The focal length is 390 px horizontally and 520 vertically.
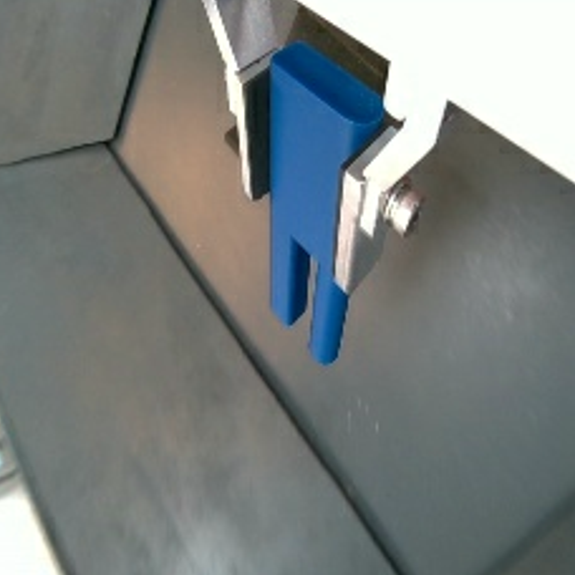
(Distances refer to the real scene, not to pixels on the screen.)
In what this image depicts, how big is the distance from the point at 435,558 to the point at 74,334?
365 millimetres

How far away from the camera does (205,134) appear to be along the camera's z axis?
0.398 metres

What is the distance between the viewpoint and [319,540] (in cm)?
32.3

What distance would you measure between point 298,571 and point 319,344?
20.3cm

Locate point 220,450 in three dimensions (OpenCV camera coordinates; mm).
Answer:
(-60, 109, 350)

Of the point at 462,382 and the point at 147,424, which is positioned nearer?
the point at 462,382

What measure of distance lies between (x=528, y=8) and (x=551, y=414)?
25.5cm

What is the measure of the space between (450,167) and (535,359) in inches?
4.44

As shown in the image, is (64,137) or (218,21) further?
(64,137)

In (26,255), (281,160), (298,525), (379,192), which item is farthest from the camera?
(26,255)

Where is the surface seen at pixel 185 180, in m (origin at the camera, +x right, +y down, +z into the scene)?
(-0.108, -0.085, 0.419)

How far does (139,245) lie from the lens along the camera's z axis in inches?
16.85

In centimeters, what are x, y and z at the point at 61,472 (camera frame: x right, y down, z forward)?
(-20.2, 12.5, 34.8)

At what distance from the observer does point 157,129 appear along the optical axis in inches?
17.17

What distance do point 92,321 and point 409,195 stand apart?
14.86 inches

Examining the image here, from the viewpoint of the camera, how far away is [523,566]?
25.9cm

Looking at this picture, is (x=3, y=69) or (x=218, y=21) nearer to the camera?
(x=218, y=21)

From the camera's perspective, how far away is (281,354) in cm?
37.0

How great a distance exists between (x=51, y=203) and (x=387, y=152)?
0.463 metres

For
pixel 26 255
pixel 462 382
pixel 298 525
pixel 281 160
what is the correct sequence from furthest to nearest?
pixel 26 255
pixel 298 525
pixel 462 382
pixel 281 160

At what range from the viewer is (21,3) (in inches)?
16.07

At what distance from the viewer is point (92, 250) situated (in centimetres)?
42.8

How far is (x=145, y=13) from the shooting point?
0.418 m
